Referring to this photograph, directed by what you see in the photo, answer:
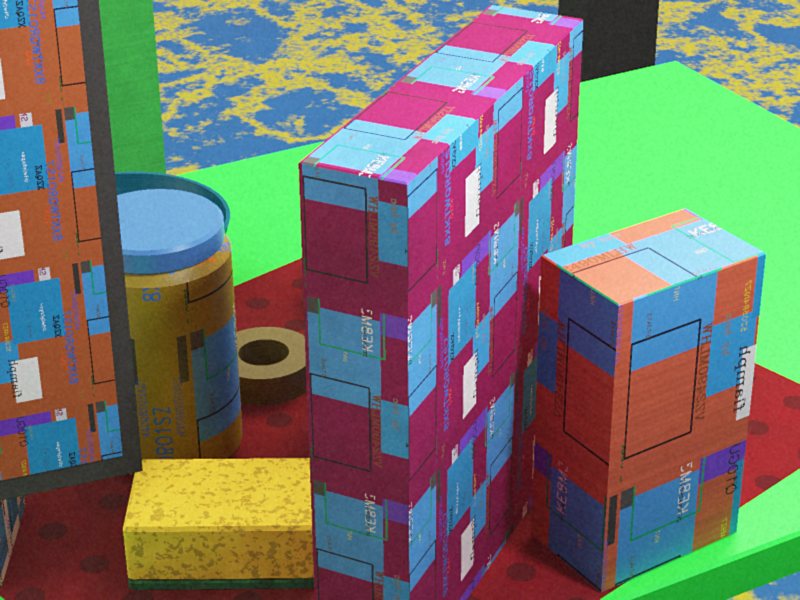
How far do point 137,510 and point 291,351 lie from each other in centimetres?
21.0

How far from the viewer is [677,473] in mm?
933

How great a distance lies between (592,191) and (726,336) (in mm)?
462

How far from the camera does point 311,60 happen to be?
10.542ft

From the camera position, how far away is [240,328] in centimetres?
118.2

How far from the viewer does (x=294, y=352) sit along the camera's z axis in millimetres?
1118

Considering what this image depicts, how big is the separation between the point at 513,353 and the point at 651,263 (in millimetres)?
87

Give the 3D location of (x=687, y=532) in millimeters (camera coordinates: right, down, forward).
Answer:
(154, 125, 959)

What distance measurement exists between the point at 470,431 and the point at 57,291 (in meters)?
0.218

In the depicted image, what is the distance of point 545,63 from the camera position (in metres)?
0.874

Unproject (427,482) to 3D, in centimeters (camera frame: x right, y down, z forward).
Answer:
(1.3, 8.6, 84.3)

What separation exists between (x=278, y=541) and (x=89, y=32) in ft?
1.004

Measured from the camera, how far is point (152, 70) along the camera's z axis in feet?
7.819

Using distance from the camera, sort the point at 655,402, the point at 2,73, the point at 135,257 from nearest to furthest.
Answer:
the point at 2,73
the point at 655,402
the point at 135,257

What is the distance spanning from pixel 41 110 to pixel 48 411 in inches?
5.84

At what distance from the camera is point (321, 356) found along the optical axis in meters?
0.809

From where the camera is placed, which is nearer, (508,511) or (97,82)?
(97,82)

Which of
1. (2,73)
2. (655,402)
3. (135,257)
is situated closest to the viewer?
(2,73)

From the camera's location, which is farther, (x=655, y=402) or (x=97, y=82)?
(x=655, y=402)

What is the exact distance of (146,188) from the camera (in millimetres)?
1278

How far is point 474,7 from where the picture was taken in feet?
11.303

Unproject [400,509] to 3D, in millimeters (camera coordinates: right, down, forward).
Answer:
(0, 97, 830)
